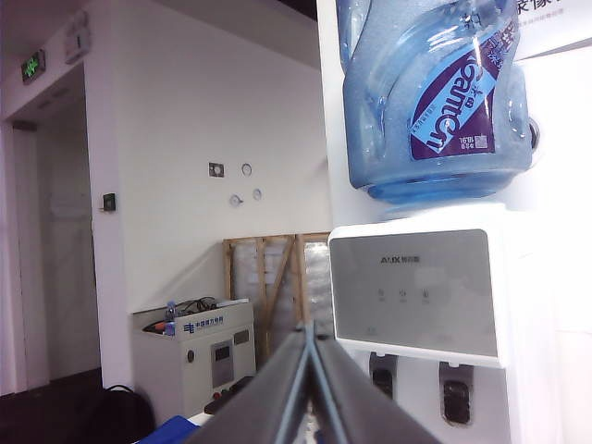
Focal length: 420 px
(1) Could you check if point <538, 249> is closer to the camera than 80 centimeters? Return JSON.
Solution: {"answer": true}
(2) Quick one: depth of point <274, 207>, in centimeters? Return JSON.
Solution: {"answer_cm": 349.2}
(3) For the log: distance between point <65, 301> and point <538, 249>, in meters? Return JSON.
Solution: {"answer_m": 4.305}
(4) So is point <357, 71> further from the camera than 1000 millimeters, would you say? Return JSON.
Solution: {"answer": false}
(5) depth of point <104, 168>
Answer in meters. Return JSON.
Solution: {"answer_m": 2.574}
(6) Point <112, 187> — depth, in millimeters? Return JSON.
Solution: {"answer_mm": 2511}
